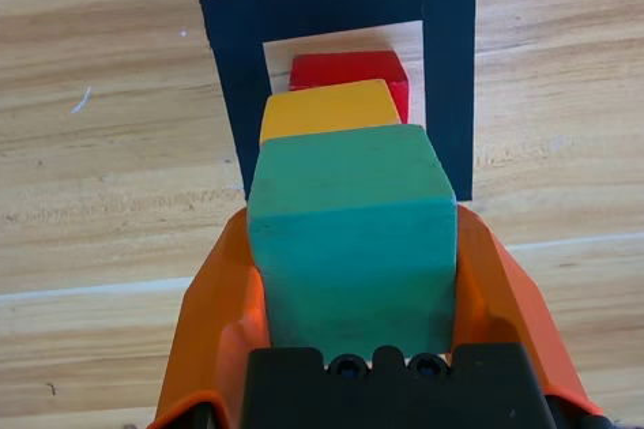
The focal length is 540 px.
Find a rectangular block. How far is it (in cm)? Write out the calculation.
Pixel: (361, 104)
Opposite edges: (262, 118), (390, 100)
Span in the image = sqrt((390 - 262)^2 + (118 - 100)^2) = 129 px
Real span: about 3.7 cm
Depth = focal length * real span / span in the image = 540 * 3.7 / 129 = 15.5 cm
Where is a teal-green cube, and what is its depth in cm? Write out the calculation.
Pixel: (351, 209)
Opposite edges: (253, 253), (455, 236)
Span in the image = sqrt((455 - 253)^2 + (253 - 236)^2) = 203 px
Real span: about 4.1 cm
Depth = focal length * real span / span in the image = 540 * 4.1 / 203 = 10.9 cm
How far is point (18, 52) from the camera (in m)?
0.212
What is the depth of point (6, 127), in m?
0.228
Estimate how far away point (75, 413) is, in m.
0.318
